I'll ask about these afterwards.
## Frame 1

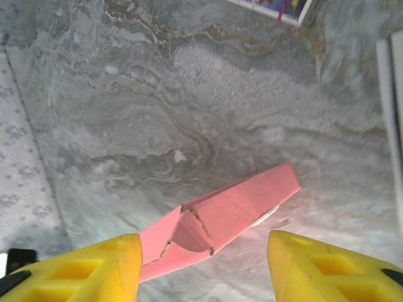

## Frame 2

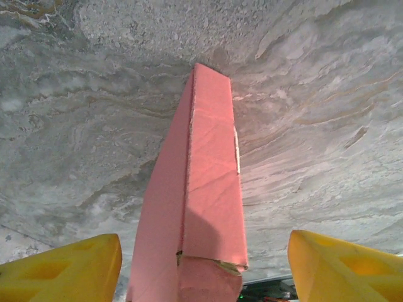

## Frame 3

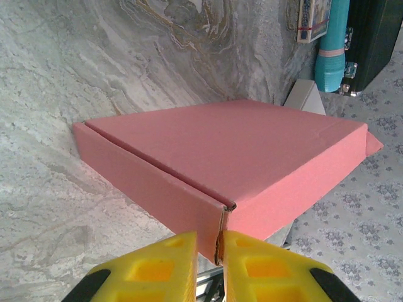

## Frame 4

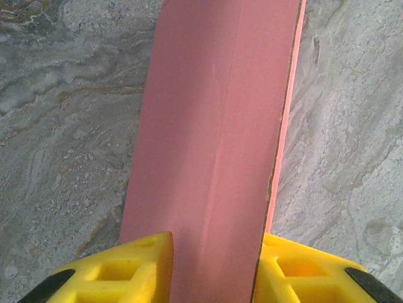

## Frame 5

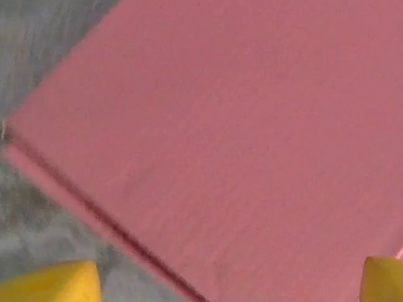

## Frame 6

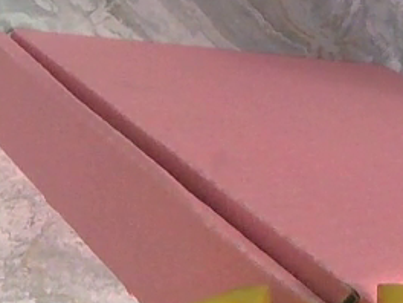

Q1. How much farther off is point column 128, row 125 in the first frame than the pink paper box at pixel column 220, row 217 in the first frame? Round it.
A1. approximately 23 centimeters

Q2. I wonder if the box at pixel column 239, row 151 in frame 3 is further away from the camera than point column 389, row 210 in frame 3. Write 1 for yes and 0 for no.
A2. 0

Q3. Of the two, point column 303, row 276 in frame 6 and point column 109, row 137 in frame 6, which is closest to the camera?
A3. point column 303, row 276 in frame 6

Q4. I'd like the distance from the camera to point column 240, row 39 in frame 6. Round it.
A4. approximately 23 centimeters

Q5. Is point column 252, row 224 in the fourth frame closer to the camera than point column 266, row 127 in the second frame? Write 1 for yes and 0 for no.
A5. 1

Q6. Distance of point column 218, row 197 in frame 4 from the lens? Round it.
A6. approximately 8 centimeters

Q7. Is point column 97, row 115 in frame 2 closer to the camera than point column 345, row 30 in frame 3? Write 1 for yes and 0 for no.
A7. 1

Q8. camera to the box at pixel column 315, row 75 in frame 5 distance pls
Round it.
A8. approximately 17 centimeters

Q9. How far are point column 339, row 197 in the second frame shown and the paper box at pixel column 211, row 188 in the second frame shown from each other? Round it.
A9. approximately 19 centimeters

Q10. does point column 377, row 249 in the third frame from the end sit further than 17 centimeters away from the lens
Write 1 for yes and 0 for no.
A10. 1

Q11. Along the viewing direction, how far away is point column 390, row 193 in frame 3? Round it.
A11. approximately 62 centimeters

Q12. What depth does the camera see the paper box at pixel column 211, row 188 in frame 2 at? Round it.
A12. approximately 11 centimeters

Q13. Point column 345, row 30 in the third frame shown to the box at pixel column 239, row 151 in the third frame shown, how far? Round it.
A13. approximately 35 centimeters

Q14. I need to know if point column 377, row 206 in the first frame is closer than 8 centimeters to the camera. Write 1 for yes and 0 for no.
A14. 0

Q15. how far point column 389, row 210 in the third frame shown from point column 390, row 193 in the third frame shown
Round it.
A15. approximately 4 centimeters

